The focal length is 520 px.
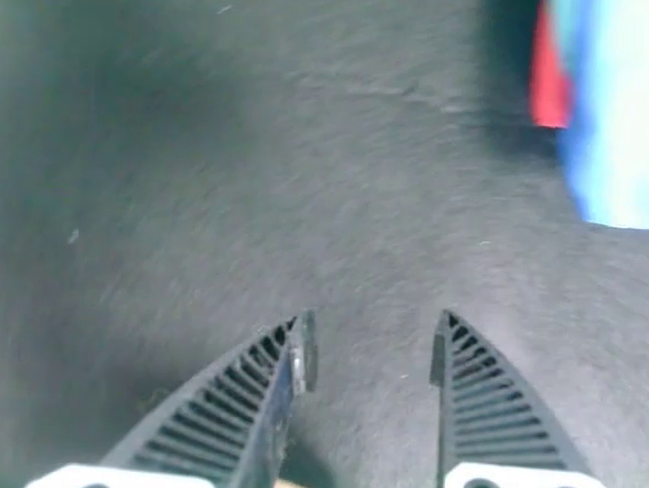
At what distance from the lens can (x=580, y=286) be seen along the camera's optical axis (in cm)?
26.1

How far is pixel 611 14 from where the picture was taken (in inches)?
7.67

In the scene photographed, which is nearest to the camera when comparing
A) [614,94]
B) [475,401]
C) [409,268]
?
[475,401]

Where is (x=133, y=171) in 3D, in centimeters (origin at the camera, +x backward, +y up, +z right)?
(-26.4, 3.7, -9.6)

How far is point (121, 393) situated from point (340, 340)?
114 millimetres

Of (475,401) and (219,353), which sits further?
(219,353)

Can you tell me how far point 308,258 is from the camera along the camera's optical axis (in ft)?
0.860

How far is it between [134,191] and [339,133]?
0.107 meters

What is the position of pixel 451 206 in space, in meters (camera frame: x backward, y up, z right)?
(-0.261, 0.019, 0.064)

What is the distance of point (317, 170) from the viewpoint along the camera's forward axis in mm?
262

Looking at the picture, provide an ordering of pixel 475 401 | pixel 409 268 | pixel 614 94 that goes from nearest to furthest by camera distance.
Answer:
pixel 475 401 < pixel 614 94 < pixel 409 268

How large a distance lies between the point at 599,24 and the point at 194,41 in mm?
182

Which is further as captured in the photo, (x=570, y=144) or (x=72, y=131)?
(x=72, y=131)

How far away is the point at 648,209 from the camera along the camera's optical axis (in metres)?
0.202

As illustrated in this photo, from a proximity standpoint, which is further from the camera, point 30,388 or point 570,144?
point 30,388

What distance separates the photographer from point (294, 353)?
123 mm

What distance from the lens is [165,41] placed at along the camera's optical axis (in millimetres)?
262

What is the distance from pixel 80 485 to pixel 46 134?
0.766 ft

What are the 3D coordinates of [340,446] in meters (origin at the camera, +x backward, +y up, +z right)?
(-0.261, -0.101, 0.008)

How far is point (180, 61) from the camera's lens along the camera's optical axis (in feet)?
0.861

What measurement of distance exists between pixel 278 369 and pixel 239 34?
0.661 feet

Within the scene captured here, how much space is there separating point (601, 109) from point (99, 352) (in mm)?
252

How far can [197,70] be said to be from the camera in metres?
0.262
